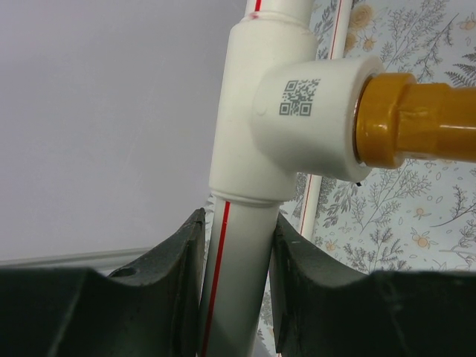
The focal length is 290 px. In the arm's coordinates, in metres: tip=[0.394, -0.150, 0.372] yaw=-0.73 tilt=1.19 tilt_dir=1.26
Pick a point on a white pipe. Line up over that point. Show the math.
White pipe: at (230, 282)
Going straight down, the gripper lands at: (426, 219)
Gap right in the picture ≈ 0.023 m (measured in the arm's xy plane; from this camera angle, the point appears left of the landing spot)
Gap up in the picture ≈ -0.025 m
Picture right, in the arm's axes = (cos(yaw), sin(yaw)) = (cos(-0.73), sin(-0.73)) = (0.745, -0.667)
Picture up, in the arm's axes = (-sin(yaw), cos(yaw)) = (0.667, 0.745)
Move = gap right × picture right + gap up × picture up = 0.023 × (0.745, -0.667) + (-0.025) × (0.667, 0.745) = (0.000, -0.034) m
New position = tip + move = (0.394, -0.150) + (0.000, -0.034) = (0.394, -0.184) m
Length of the move = √(0.000² + (-0.034)²) = 0.034 m
Lined up before the move (within 0.02 m)? 0.034 ≥ 0.02, so no
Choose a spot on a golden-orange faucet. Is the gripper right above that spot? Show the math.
Golden-orange faucet: at (424, 123)
Going straight down, the gripper lands at: (426, 219)
Gap right in the picture ≈ 0.091 m
Gap up in the picture ≈ 0.023 m
Picture right, in the arm's axes = (cos(yaw), sin(yaw)) = (cos(-0.73), sin(-0.73)) = (0.745, -0.667)
Picture up, in the arm's axes = (-sin(yaw), cos(yaw)) = (0.667, 0.745)
Move = gap right × picture right + gap up × picture up = 0.091 × (0.745, -0.667) + 0.023 × (0.667, 0.745) = (0.083, -0.044) m
New position = tip + move = (0.394, -0.150) + (0.083, -0.044) = (0.477, -0.194) m
Length of the move = √(0.083² + (-0.044)²) = 0.094 m
Lined up (within 0.02 m)? 0.094 ≥ 0.02, so no
